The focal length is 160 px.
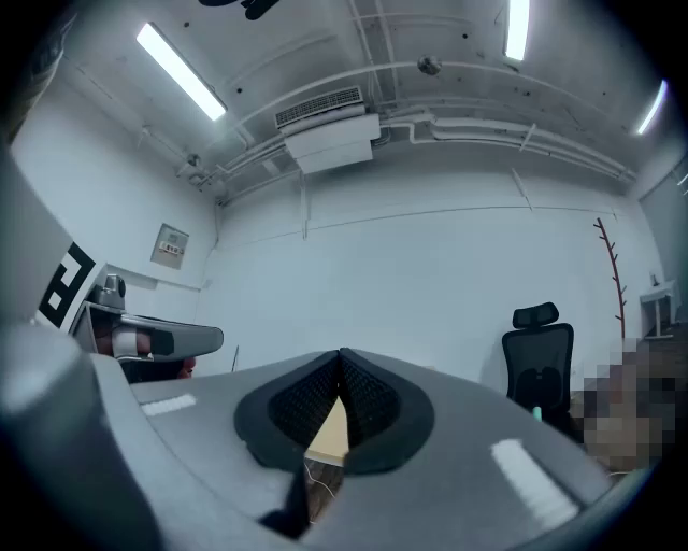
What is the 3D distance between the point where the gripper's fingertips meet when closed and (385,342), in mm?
1244

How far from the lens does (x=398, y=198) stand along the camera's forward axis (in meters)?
1.482

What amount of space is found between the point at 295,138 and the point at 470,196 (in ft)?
5.773

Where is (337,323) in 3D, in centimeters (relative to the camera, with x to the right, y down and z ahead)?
(-5.3, 44.2, 134.1)

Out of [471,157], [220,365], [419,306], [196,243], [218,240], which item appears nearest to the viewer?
[419,306]

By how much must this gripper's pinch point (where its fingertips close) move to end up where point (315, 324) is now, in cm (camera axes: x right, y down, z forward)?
(-23.9, 41.9, 128.5)

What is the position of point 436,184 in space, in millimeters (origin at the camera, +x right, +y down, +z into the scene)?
(949, -878, 1402)

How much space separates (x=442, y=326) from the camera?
1098 mm

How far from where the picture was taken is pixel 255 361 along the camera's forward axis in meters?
1.470

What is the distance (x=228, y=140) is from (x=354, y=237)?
1839 mm

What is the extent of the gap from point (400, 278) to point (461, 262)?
0.539 metres

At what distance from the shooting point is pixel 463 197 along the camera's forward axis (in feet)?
4.221

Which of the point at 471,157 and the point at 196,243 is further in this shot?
the point at 196,243

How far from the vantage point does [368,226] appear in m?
1.493

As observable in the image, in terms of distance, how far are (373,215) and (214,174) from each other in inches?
86.19

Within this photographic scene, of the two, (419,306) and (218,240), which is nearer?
(419,306)

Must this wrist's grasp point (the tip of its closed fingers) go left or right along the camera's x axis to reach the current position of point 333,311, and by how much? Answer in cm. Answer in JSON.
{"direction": "left", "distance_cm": 7.5}

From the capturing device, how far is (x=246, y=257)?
1863 mm

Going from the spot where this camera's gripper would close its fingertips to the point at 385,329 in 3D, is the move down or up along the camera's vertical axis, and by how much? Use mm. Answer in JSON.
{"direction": "down", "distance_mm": 408}

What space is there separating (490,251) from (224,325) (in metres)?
2.941

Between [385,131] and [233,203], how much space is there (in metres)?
2.422

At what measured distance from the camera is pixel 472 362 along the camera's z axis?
952mm

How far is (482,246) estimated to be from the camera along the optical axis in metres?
1.139

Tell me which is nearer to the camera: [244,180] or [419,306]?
[419,306]

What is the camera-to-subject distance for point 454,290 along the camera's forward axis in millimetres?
1139

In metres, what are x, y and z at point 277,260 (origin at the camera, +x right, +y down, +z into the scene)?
(-0.711, -0.112, 1.697)

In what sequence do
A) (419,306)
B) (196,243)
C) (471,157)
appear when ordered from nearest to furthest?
(419,306) < (471,157) < (196,243)
